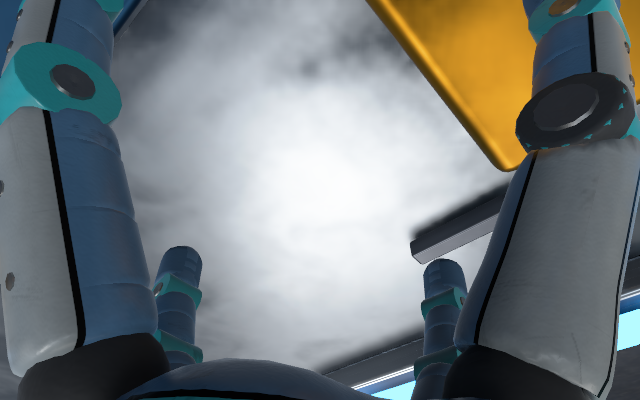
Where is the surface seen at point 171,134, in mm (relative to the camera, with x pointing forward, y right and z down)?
(215, -80, -35)

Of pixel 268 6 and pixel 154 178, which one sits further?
pixel 154 178

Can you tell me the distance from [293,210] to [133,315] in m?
0.202

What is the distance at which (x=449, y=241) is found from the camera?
245mm

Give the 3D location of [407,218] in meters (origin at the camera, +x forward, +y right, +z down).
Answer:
(0.251, 0.055, 0.012)

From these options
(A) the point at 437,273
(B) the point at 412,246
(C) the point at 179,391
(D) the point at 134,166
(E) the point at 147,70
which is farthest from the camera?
(B) the point at 412,246

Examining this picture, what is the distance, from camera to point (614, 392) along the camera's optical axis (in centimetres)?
238.3

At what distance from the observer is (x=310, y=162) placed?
22.4 cm

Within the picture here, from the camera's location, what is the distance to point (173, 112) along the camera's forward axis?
20.6 cm

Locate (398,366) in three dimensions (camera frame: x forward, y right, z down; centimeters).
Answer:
(34.1, 6.7, 14.2)

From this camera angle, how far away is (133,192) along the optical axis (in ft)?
0.800

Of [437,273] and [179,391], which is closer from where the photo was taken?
[179,391]

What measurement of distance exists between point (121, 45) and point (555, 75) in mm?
183

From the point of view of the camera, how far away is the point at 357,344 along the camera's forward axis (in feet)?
1.175

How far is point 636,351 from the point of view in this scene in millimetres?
2056

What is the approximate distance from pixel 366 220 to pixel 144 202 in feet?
0.458

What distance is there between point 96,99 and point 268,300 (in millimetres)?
273

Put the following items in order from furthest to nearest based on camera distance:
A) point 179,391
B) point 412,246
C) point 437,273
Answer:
1. point 412,246
2. point 437,273
3. point 179,391

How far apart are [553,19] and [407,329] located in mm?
302

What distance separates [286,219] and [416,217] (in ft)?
0.269

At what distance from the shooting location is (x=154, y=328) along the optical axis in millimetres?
52

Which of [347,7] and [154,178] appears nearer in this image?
[347,7]

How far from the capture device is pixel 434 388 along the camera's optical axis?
103 millimetres
